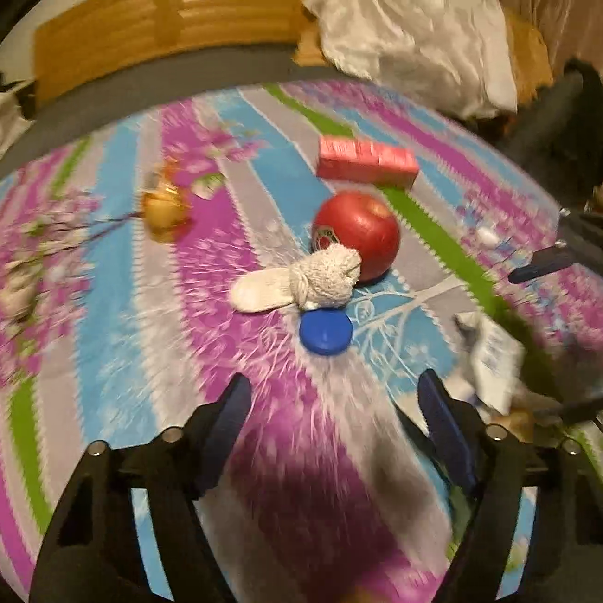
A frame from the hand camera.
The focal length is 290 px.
If something were placed exactly halfway between the yellow wrapper and the white sock at (304, 283), would it appear to the left of the yellow wrapper?
no
Scanning the photo from top to bottom, do you reach the yellow wrapper after the blue cap at (326, 332)?
no
If the gripper ignored the item closer to the image's top edge, which of the yellow wrapper or the blue cap at (326, 332) would it pick?
the blue cap
If I stand where the camera is, which way do I move my hand to go from the white sock at (304, 283) to the yellow wrapper, left or right?
left
